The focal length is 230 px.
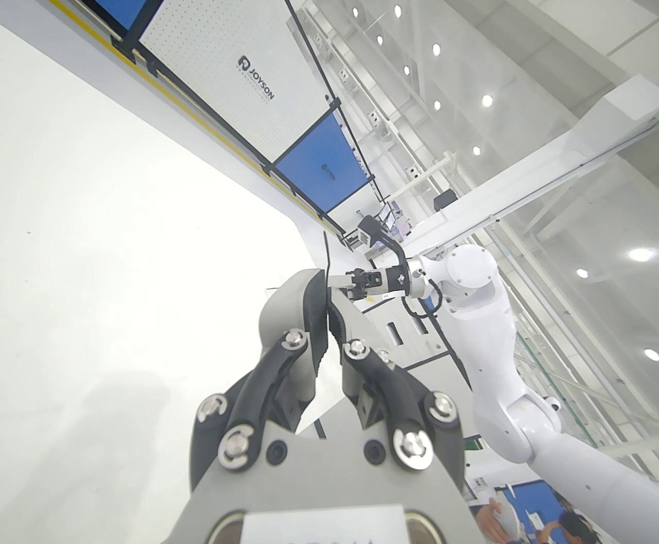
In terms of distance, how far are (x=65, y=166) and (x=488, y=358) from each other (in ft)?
2.00

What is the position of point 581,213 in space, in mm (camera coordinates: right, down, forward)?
(3320, -820, 2951)

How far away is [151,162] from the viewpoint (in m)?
0.35

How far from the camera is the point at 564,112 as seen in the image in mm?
2552

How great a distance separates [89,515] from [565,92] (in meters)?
4.28

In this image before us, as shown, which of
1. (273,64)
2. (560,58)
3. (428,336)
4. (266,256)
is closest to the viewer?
(266,256)

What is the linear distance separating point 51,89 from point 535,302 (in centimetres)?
568.6

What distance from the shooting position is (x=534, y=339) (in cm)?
417.6

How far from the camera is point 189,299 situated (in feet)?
0.99

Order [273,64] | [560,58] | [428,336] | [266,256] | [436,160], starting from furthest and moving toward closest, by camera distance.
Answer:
[436,160]
[560,58]
[273,64]
[428,336]
[266,256]

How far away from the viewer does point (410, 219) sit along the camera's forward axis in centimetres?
423.5

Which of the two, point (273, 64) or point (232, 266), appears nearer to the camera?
point (232, 266)

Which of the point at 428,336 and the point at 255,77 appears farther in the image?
the point at 255,77

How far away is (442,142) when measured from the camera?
13.670 feet

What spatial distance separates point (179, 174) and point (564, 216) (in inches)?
181.12

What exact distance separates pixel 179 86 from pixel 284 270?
5.507ft

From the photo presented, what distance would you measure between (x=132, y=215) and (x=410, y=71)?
17.925 ft

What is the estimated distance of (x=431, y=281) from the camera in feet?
1.25

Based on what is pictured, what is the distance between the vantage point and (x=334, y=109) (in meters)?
1.93

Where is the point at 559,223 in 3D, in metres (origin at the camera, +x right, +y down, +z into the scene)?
(3.395, -0.766, 3.295)

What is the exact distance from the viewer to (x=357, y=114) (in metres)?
4.33

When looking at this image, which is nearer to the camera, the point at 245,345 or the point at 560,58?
the point at 245,345

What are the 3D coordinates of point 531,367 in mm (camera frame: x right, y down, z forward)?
(3795, 1653, 4184)
